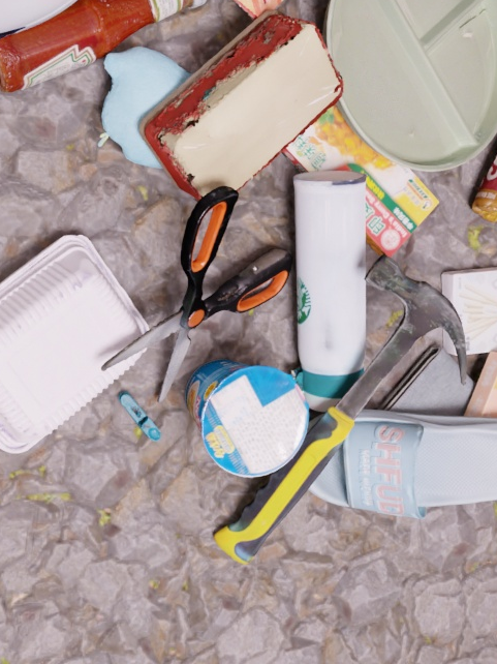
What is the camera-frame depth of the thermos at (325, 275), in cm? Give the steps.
Edges: (325, 170), (330, 406)
Real size across the view ~ 22.1 cm
Size in the image = sqrt((330 - 325)**2 + (406 - 170)**2) = 236 px
Focal length ~ 950 px
Depth = focal length * real size / size in the image = 950 * 22.1 / 236 = 89.0 cm
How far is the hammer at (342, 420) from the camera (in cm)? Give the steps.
Edges: (412, 278), (246, 563)
Real size across the view ~ 30.3 cm
Size in the image = sqrt((412 - 246)**2 + (563 - 278)**2) = 330 px
Depth = focal length * real size / size in the image = 950 * 30.3 / 330 = 87.2 cm
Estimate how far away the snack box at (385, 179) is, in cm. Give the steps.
Edges: (312, 124), (412, 232)
Real size across the view ~ 14.3 cm
Size in the image = sqrt((412 - 312)**2 + (232 - 124)**2) = 147 px
Depth = focal length * real size / size in the image = 950 * 14.3 / 147 = 92.4 cm
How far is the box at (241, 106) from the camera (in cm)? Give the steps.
Edges: (167, 173), (321, 37)
Real size across the view ~ 17.6 cm
Size in the image = sqrt((321 - 167)**2 + (173 - 37)**2) = 205 px
Depth = focal length * real size / size in the image = 950 * 17.6 / 205 = 81.6 cm
